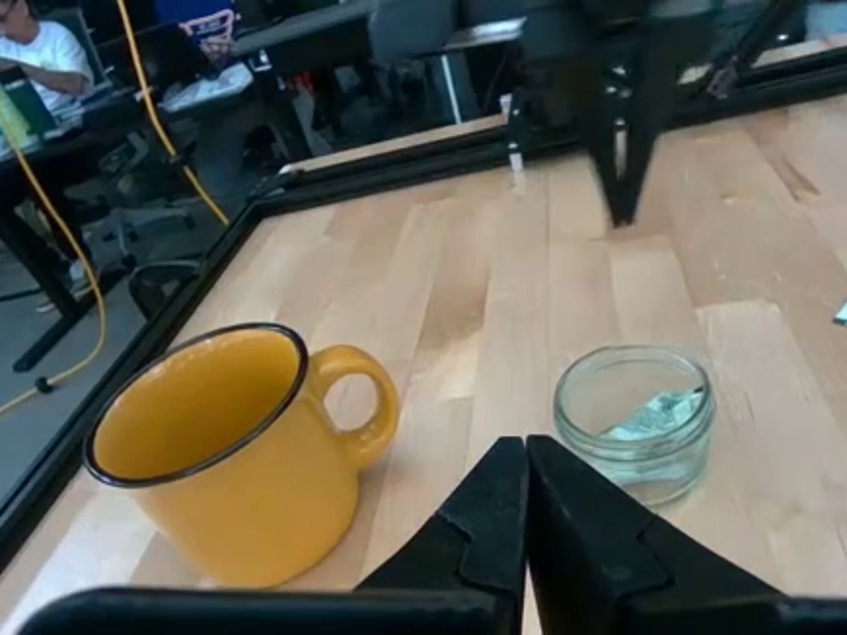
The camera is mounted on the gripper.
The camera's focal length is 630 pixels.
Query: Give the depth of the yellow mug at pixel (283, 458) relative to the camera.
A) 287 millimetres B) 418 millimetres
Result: A
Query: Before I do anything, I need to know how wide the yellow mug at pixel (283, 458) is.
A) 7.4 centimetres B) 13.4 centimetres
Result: B
